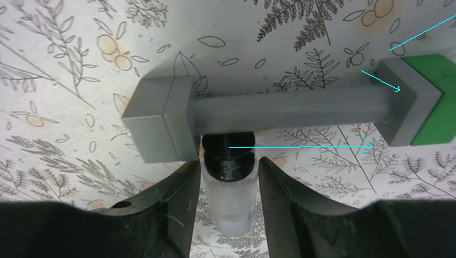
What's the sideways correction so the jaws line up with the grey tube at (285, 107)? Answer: 27 millimeters right
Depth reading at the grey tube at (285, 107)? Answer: 110 millimeters
